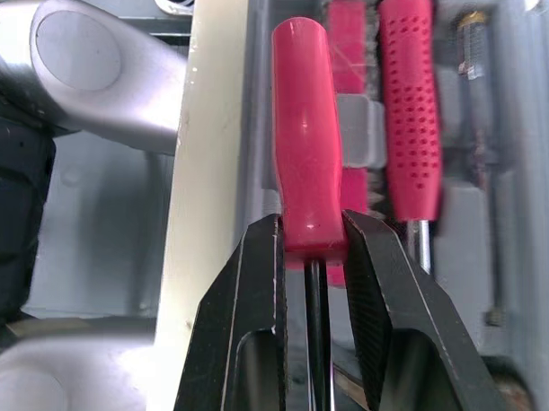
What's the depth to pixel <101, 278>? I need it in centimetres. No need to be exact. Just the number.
82
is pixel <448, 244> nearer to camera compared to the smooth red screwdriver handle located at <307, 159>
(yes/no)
No
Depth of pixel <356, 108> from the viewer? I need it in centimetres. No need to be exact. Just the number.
14
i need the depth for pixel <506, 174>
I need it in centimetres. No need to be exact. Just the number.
14
